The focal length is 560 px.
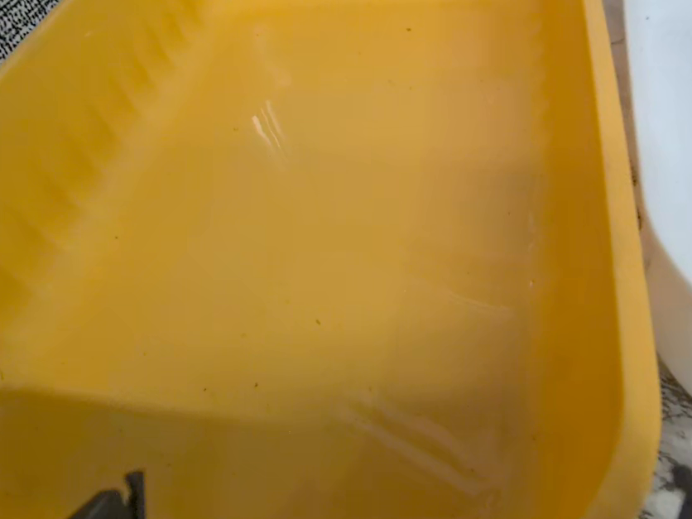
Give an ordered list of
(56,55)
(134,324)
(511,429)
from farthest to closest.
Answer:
(56,55), (134,324), (511,429)

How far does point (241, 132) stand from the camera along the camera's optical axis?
286 millimetres

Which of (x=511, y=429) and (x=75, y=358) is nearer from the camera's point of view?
(x=511, y=429)

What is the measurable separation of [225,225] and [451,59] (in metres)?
0.146

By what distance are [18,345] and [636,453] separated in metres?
0.223

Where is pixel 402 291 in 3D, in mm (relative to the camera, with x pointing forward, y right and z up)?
(218, 23, -11)

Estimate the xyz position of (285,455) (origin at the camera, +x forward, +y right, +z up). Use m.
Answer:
(0.194, -0.019, -0.060)

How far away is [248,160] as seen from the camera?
27.2cm

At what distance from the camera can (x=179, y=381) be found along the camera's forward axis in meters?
0.214

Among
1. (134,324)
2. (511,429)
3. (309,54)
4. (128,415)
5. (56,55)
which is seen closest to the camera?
(511,429)

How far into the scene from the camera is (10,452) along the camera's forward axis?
21.2 centimetres

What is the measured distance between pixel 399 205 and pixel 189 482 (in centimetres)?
12.6

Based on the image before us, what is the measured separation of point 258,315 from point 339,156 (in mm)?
84

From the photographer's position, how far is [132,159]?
28.7 cm

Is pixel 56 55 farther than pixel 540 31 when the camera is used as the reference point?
No

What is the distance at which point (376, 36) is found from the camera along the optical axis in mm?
313

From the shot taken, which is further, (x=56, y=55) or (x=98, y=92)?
(x=98, y=92)

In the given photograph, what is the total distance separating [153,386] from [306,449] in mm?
63

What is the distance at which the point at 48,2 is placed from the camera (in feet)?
1.225

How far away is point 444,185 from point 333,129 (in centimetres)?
6.7

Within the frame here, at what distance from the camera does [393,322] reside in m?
0.212

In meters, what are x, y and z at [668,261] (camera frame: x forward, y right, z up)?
(0.138, 0.084, 0.000)

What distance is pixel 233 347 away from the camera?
0.217 meters
